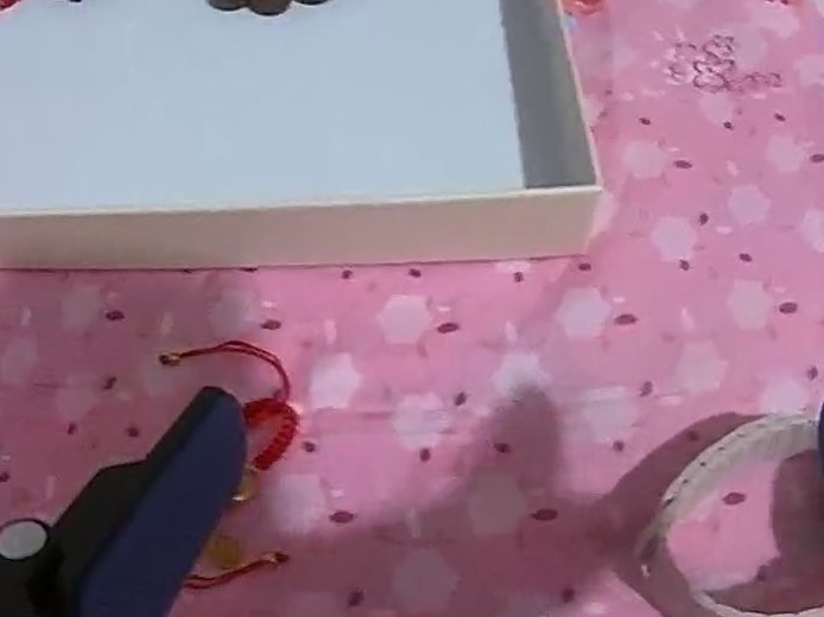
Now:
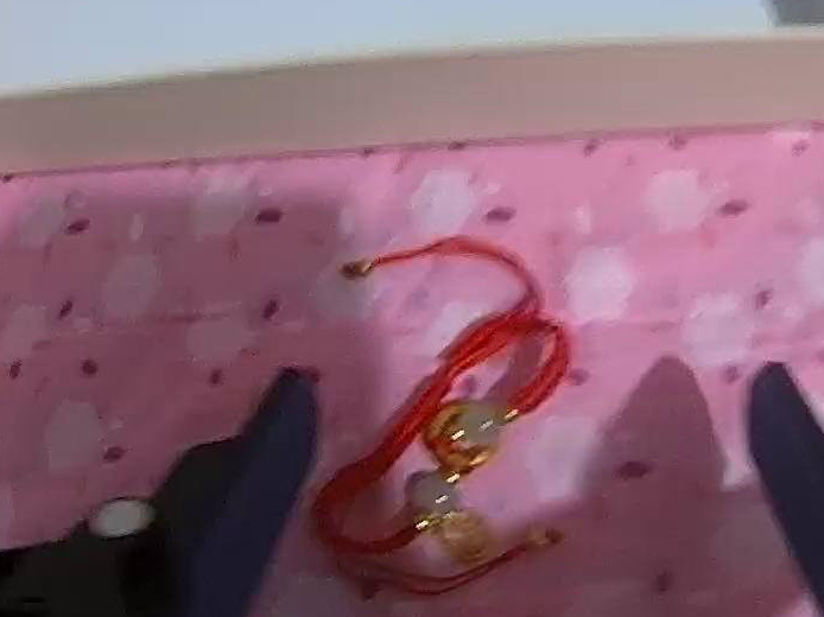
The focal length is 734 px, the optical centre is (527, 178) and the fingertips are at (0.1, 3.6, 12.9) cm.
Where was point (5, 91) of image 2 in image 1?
out of view
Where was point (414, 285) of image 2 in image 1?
[207, 373]
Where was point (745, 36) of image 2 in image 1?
[461, 197]
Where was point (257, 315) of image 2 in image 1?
[101, 386]
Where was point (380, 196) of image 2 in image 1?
[191, 305]
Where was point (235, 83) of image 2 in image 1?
[86, 224]
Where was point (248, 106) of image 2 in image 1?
[97, 238]
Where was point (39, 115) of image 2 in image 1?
out of view
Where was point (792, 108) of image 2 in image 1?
[509, 248]
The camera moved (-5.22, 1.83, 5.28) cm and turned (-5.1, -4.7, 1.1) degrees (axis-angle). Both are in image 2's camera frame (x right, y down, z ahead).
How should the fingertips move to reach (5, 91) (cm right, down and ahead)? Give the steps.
In image 1: out of view, so can't triangulate
Depth ~ 13.9 cm
Right of the camera ~ -12.2 cm
Down from the camera ~ -2.0 cm
Offset = (right, down, depth) - fingertips = (-12.2, -2.0, 13.9) - (0.1, 3.6, 12.9) = (-12.3, -5.6, 1.0) cm
Between the fingers? no
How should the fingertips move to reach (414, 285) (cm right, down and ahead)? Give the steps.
In image 1: (207, 373)
Lens distortion: too large to triangulate
Depth ~ 15.2 cm
Right of the camera = (x - centre x) * depth / focal length = (414 - 527) * 15.2 / 734 = -2.3 cm
Down from the camera = (y - centre y) * depth / focal length = (285 - 178) * 15.2 / 734 = 2.2 cm
Offset = (right, down, depth) - fingertips = (-2.3, 2.2, 15.2) - (0.1, 3.6, 12.9) = (-2.4, -1.4, 2.3) cm
Between the fingers? no
